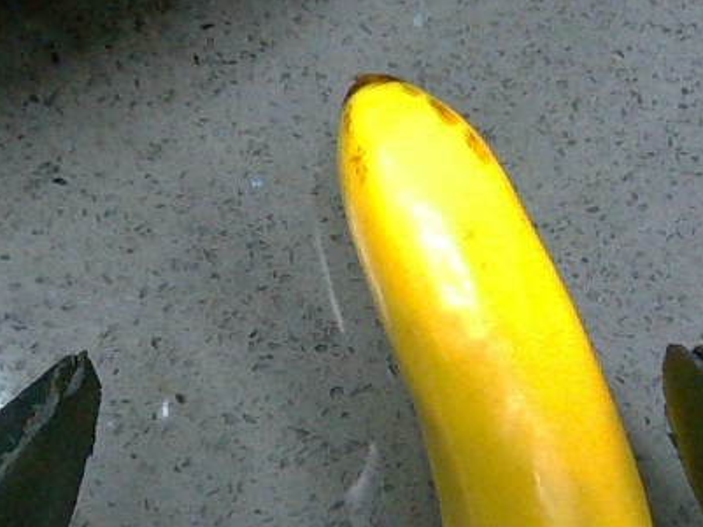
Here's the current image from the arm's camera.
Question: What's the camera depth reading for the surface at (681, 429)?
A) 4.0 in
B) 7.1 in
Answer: A

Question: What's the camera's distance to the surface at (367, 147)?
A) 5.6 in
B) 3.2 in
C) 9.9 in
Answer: A

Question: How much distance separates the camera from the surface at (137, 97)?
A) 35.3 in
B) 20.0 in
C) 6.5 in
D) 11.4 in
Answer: C

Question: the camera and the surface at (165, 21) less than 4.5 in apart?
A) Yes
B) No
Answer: B

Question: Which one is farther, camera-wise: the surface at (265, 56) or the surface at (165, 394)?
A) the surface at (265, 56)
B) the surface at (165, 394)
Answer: A

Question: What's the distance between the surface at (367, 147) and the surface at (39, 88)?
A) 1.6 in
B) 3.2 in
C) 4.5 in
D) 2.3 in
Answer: B

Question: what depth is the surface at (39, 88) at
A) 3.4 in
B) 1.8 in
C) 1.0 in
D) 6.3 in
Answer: D

